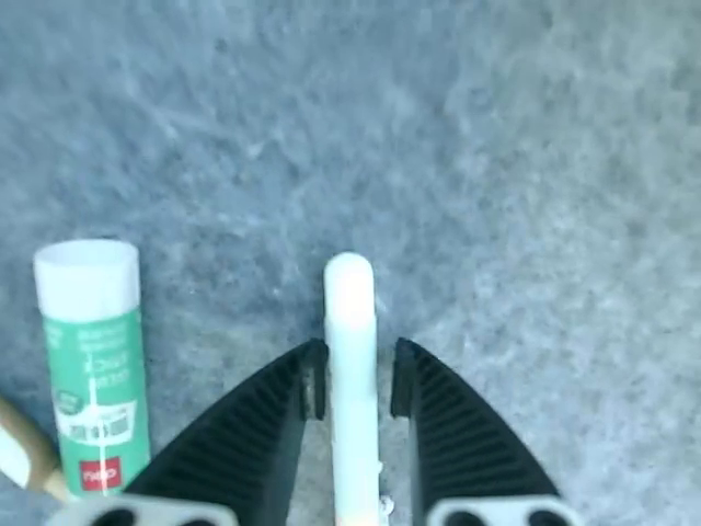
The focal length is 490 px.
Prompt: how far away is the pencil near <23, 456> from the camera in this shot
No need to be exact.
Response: 0.13 m

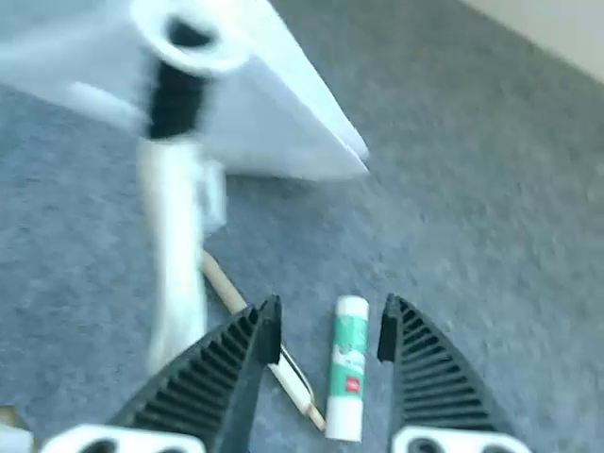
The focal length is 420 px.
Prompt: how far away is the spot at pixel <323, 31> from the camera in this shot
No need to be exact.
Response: 0.42 m

